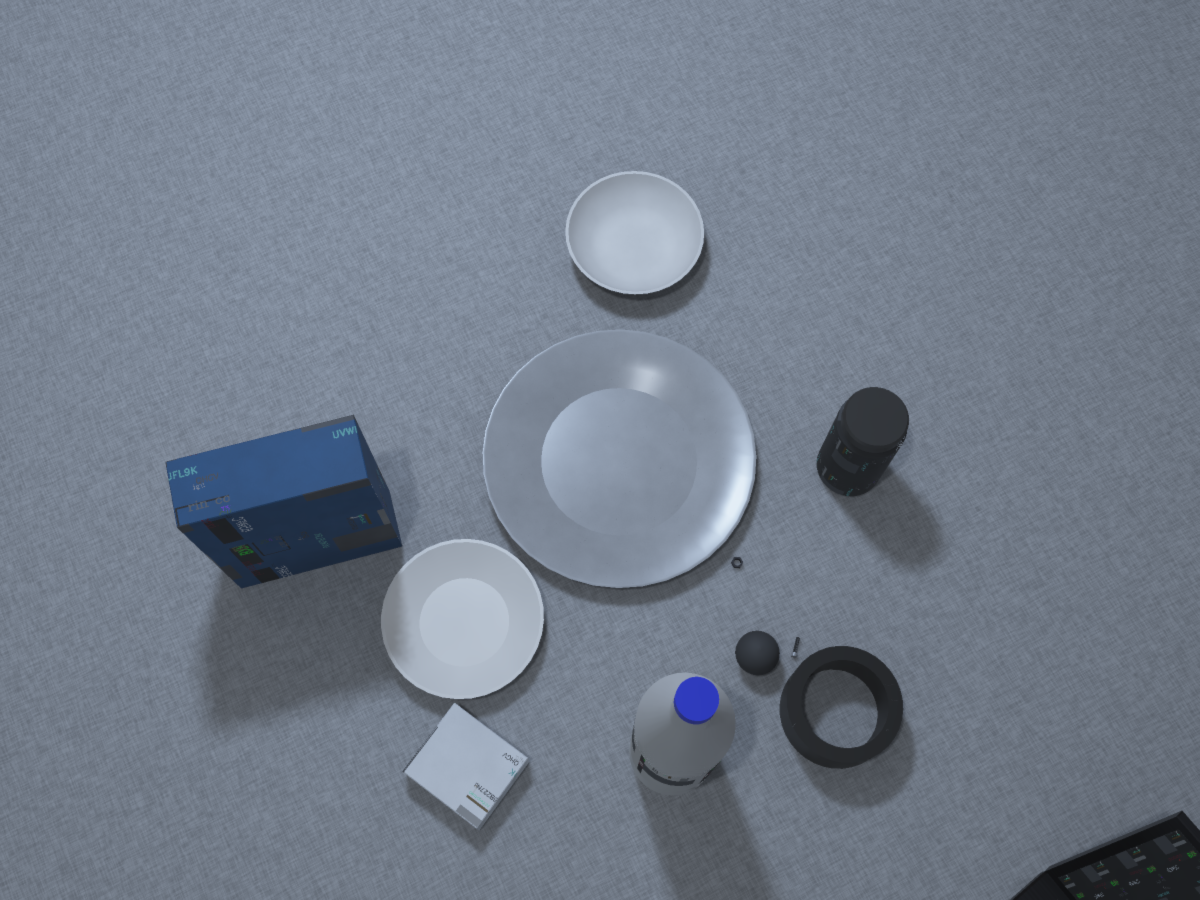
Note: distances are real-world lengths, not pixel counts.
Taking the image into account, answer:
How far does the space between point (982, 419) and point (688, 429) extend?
288 millimetres

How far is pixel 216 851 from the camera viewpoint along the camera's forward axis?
1150 millimetres

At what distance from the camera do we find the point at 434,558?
122.1 cm

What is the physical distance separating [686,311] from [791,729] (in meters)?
0.428

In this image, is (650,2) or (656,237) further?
(650,2)

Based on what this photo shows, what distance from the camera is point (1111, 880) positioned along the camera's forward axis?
3.521 feet

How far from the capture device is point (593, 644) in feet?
3.980

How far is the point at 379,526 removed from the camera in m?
1.169

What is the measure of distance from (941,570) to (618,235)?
0.461 m

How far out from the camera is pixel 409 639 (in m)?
1.203

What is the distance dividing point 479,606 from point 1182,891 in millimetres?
625

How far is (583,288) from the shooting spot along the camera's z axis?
133.4 centimetres

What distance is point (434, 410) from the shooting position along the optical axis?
1289 millimetres

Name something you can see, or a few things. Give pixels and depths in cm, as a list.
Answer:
- box (285, 502): 105.0 cm

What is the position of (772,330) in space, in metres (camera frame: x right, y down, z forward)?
(0.172, -0.119, 1.320)

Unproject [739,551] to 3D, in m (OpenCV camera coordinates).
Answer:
(0.131, 0.095, 1.243)
